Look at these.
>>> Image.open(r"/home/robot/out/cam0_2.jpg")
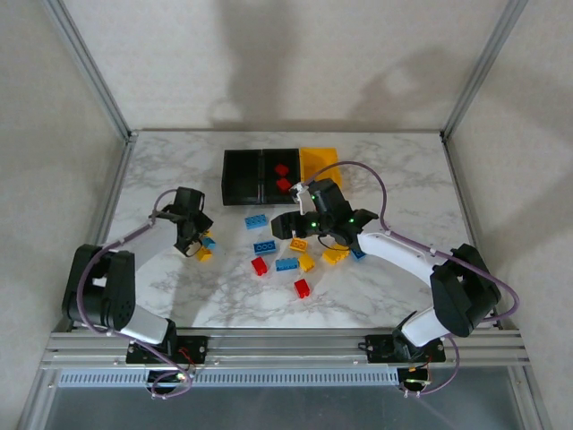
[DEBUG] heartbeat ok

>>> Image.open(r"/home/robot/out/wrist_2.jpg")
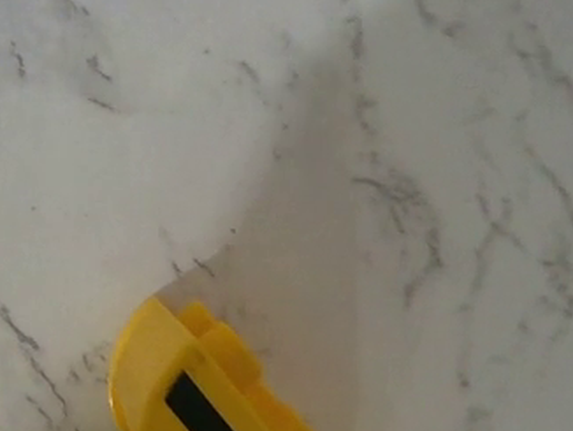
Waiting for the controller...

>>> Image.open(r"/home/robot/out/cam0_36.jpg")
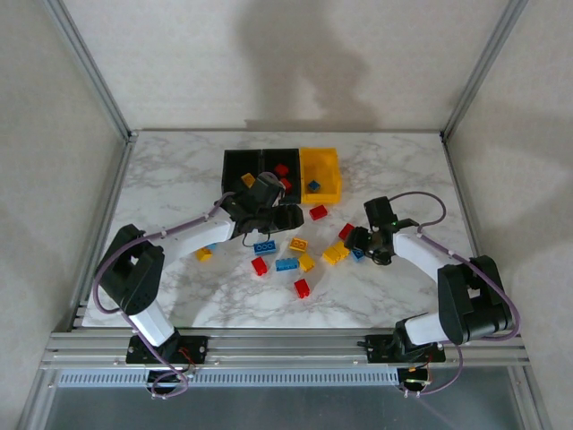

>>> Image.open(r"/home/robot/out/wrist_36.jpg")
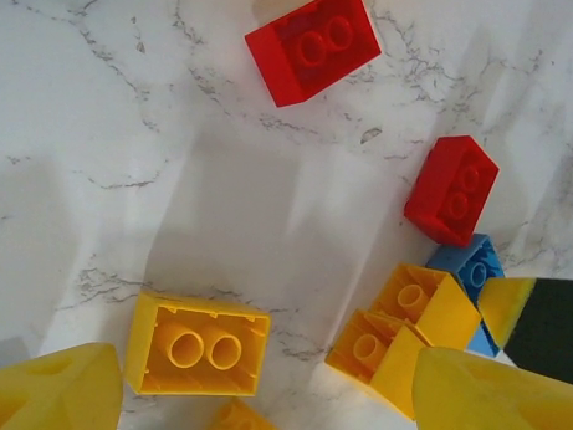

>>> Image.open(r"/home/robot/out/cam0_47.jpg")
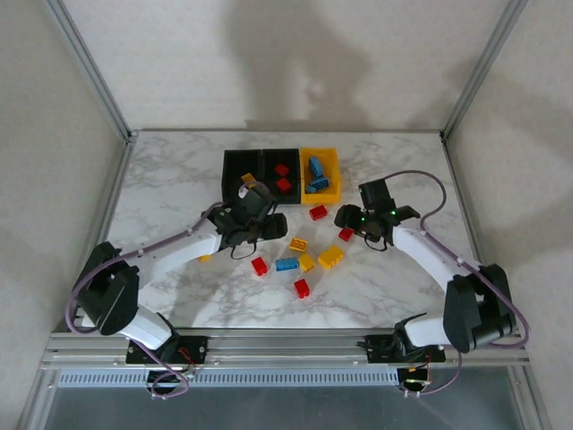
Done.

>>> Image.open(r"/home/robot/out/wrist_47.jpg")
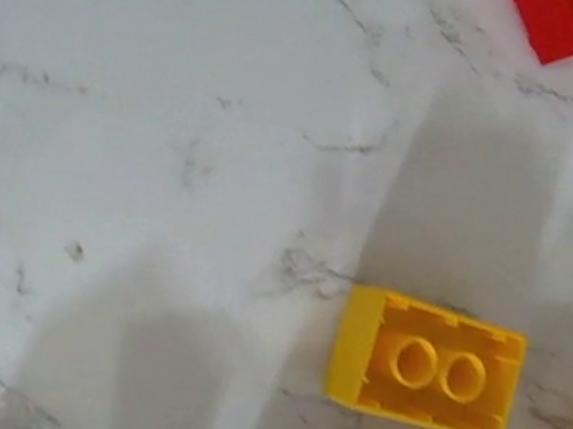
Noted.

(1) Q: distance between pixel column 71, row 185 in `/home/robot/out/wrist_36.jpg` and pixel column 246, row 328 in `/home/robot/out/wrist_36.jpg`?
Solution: 8.3 cm
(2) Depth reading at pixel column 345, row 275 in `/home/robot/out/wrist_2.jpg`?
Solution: 12.4 cm
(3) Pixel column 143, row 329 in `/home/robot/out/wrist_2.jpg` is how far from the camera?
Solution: 10.2 cm
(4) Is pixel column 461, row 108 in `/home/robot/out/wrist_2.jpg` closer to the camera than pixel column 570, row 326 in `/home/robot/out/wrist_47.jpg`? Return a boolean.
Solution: true
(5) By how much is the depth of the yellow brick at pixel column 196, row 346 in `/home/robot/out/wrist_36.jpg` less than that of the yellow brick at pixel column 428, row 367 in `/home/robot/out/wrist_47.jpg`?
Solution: 2.6 cm
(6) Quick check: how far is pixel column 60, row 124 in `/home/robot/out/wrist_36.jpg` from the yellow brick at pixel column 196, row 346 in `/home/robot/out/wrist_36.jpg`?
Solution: 9.1 cm
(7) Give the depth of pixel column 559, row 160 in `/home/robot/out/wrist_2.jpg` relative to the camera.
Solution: 13.8 cm
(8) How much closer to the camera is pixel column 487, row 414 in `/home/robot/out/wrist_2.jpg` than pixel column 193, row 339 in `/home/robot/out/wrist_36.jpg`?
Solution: 3.7 cm
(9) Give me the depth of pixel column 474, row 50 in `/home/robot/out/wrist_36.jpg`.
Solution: 28.1 cm
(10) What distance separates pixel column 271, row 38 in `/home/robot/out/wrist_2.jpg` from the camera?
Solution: 11.7 cm
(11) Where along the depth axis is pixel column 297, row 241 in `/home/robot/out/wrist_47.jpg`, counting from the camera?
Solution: 21.1 cm
